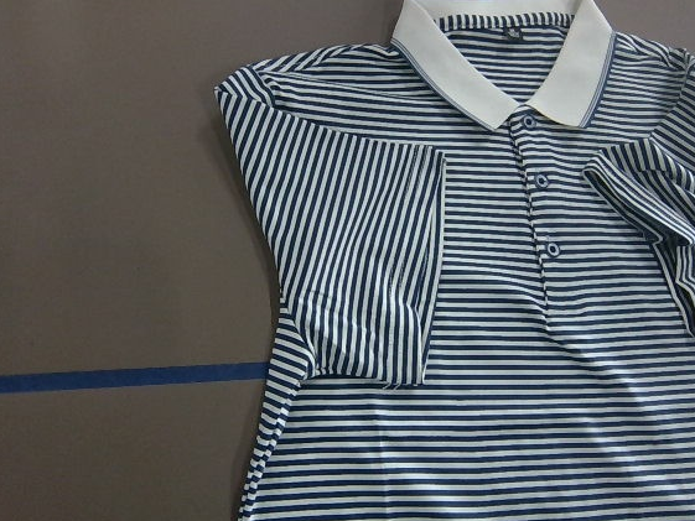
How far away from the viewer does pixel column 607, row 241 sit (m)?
0.420 m

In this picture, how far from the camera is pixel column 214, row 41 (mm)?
409 mm

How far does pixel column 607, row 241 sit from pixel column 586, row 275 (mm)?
34 mm

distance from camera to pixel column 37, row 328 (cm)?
33.0 cm

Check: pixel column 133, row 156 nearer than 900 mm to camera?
yep

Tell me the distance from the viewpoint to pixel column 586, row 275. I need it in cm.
40.6 cm

